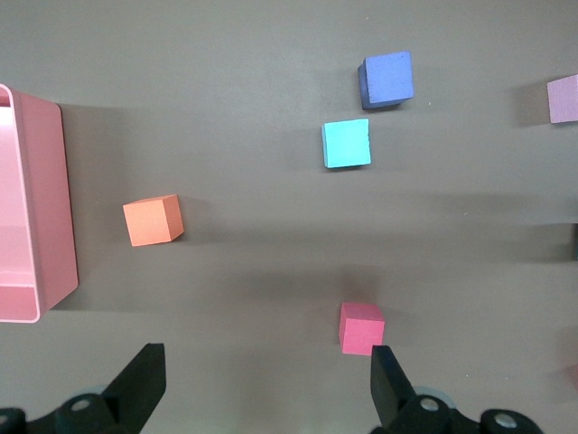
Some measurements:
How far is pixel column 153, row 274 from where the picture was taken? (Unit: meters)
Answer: 0.578 m
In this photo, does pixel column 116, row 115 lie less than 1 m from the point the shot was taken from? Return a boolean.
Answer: True
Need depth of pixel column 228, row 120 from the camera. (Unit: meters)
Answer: 0.527 m
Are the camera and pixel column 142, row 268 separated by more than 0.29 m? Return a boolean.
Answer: True
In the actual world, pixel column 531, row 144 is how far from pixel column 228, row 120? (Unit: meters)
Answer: 0.457 m
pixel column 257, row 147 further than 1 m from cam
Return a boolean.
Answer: False
